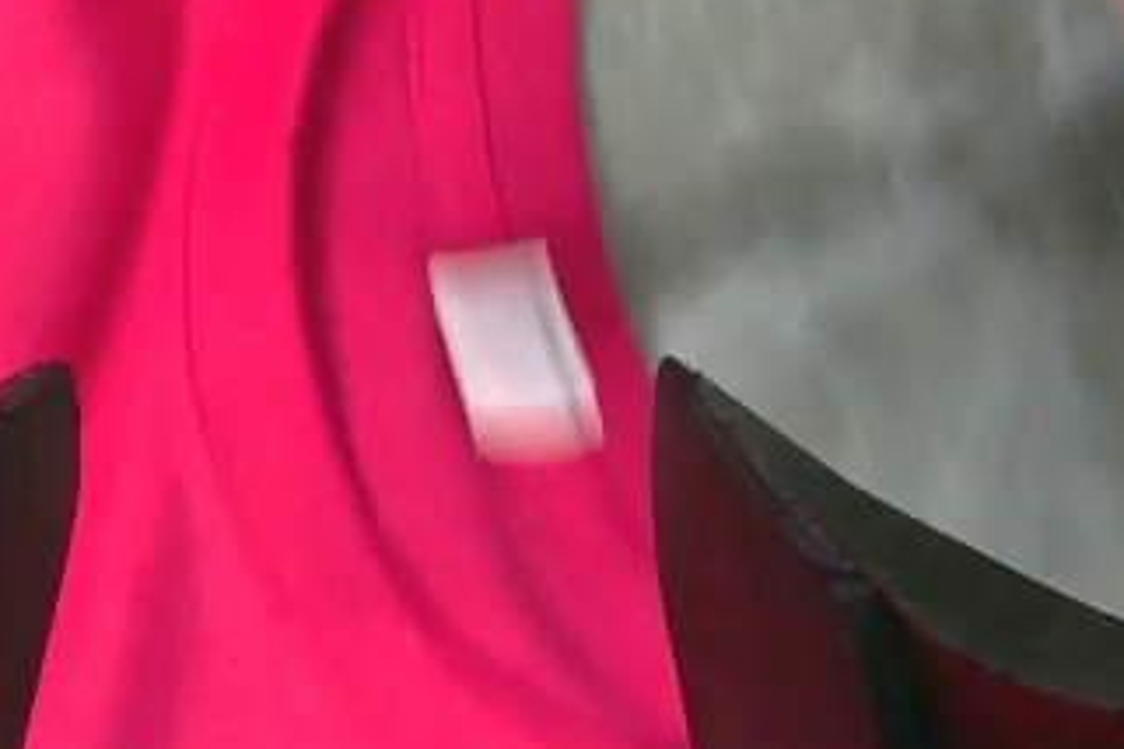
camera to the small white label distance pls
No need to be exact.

about 22 cm

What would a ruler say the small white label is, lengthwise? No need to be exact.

about 4 cm

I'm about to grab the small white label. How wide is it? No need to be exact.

about 2 cm

